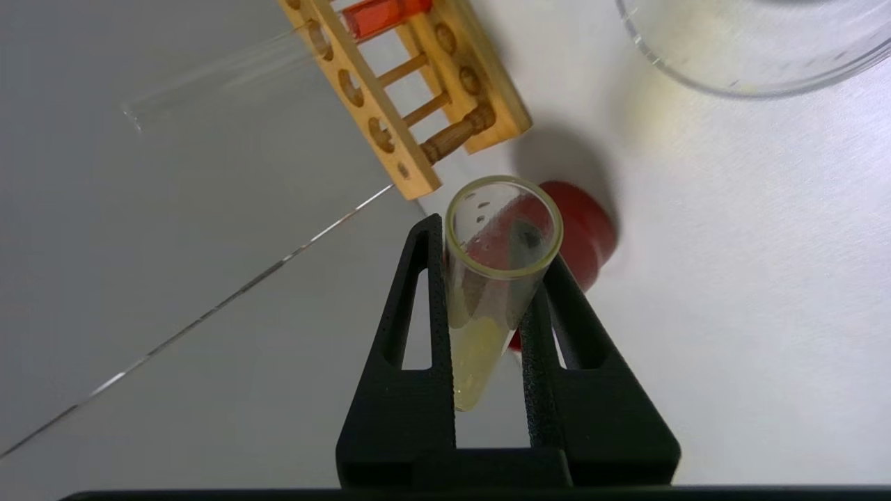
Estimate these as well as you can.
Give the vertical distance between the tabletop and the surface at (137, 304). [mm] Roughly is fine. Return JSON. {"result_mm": 267}
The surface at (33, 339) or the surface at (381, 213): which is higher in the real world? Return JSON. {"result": "surface at (33, 339)"}
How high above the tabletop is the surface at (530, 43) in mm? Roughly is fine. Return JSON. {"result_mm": 0}
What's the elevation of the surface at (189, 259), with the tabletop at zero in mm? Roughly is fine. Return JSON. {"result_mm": 214}
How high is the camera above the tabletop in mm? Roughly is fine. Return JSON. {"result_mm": 198}
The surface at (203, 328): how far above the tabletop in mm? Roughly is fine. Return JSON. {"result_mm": 241}
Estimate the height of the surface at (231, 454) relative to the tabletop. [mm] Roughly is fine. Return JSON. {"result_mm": 292}
